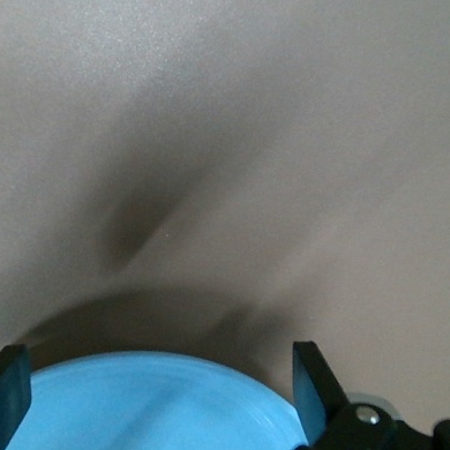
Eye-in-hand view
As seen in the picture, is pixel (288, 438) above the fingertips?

No.

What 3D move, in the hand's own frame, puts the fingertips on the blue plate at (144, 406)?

1.0 cm to the left, 4.2 cm down, 3.0 cm forward.

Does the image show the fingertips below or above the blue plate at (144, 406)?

Above.

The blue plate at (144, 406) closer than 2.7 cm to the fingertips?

No.

